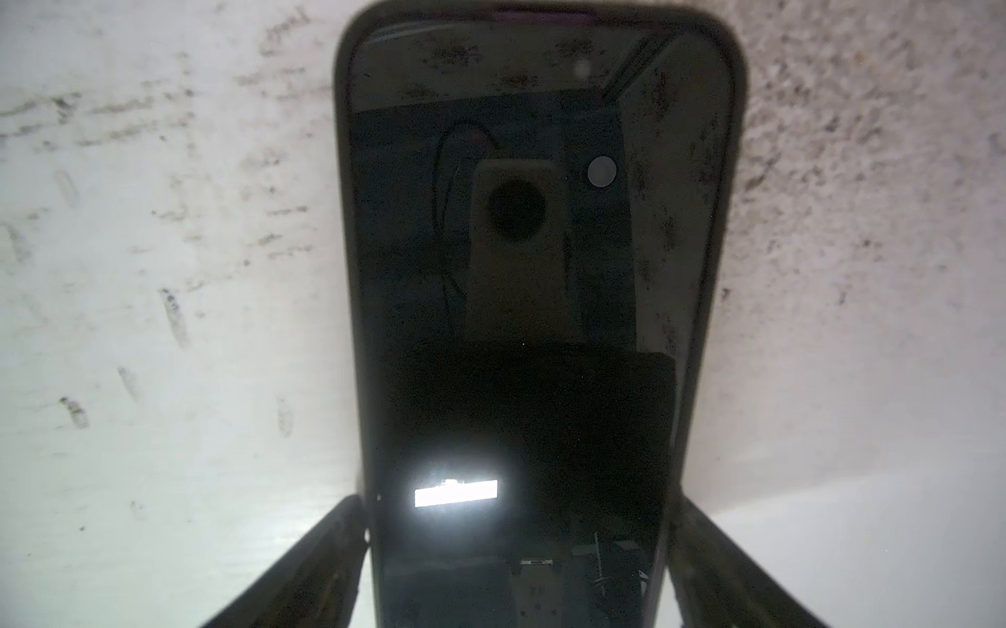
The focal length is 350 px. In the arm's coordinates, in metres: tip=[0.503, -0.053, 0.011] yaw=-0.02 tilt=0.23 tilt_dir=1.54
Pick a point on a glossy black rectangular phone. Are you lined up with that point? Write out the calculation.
Glossy black rectangular phone: at (539, 129)
Where the gripper would land: (506, 511)
Error right in the picture ≈ 0.007 m
Error up in the picture ≈ 0.088 m
Picture right, in the arm's axes = (cos(yaw), sin(yaw)) = (cos(-0.02), sin(-0.02)) = (1.000, -0.020)
Picture up, in the arm's axes = (-sin(yaw), cos(yaw)) = (0.020, 1.000)
Move = error right * picture right + error up * picture up = 0.007 * (1.000, -0.020) + 0.088 * (0.020, 1.000) = (0.009, 0.088) m
New position = tip + move = (0.503, -0.053) + (0.009, 0.088) = (0.512, 0.035) m
Length of the move = sqrt(0.009^2 + 0.088^2) = 0.088 m
Lined up (within 0.02 m)? 0.088 >= 0.02, so no
